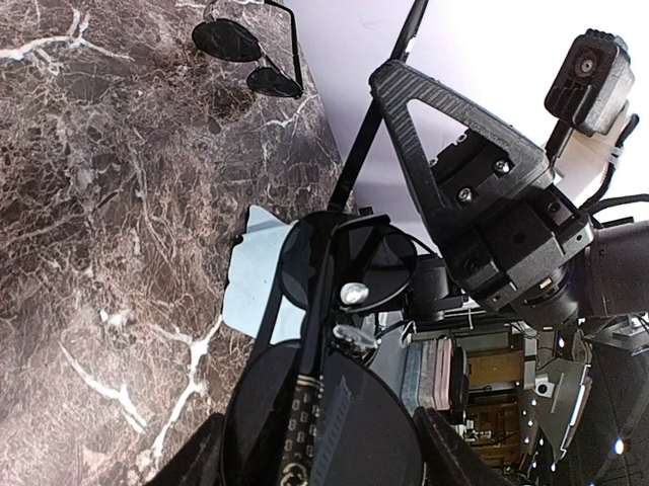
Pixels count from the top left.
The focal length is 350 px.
(1) Check which of point [163, 209] and point [445, 393] is farther from the camera.
Solution: Point [445, 393] is deeper.
(2) Which is the more distant of point [103, 204] and point [275, 460]?
Solution: That would be point [103, 204].
(3) How far back from the lens is point [427, 199]? I need it in centimeters. No need to be exact.
Solution: Roughly 14 cm from the viewpoint.
(4) How far does point [579, 108] lie from the point of view of this shot? I need it in centimeters. No need to be exact.
Solution: Maybe 12 cm.
(5) distance point [103, 204] and point [275, 460]
I need it in centimeters. No need to be exact.
Solution: Around 17 cm.
